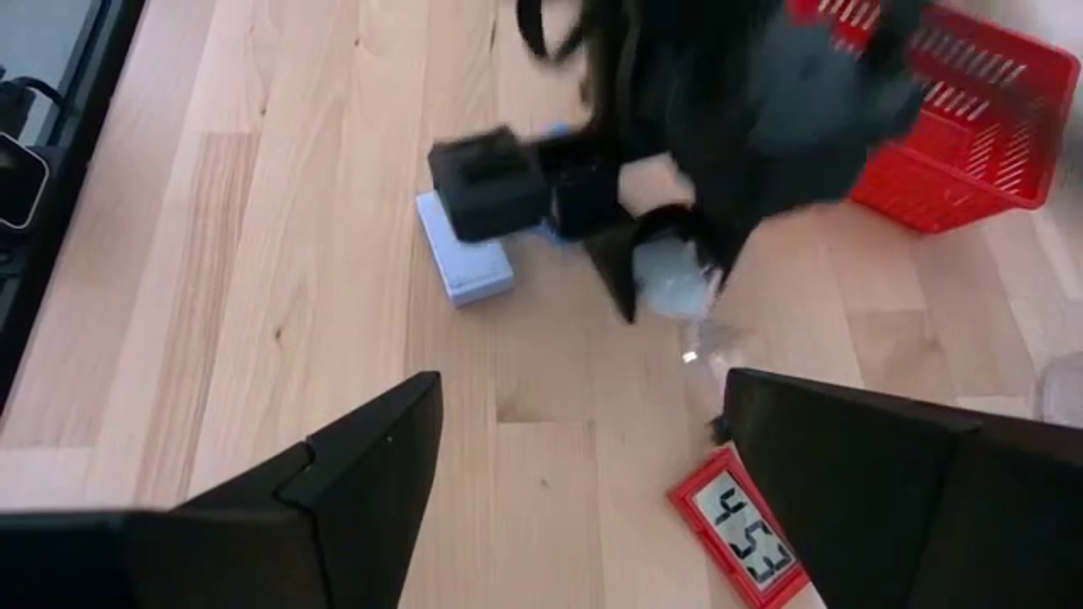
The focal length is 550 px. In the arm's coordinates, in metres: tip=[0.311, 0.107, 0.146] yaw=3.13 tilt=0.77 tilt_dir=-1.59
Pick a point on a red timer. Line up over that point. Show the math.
Red timer: at (720, 504)
Spot straight below the gripper: (558, 478)
Offset right in the image: about 0.073 m
Offset up in the image: about -0.011 m
Image right, in the arm's axes = (cos(yaw), sin(yaw)) = (cos(3.13), sin(3.13)) = (-1.000, 0.012)
Image up, in the arm's axes = (-sin(yaw), cos(yaw)) = (-0.012, -1.000)
Move = offset right * image right + offset up * image up = 0.073 * (-1.000, 0.012) + (-0.011) * (-0.012, -1.000) = (-0.073, 0.012) m
Target = tip + move = (0.311, 0.107) + (-0.073, 0.012) = (0.238, 0.119) m
Distance to move = sqrt((-0.073)^2 + 0.012^2) = 0.074 m
Lined up already (within 0.02 m)? 0.074 >= 0.02, so no
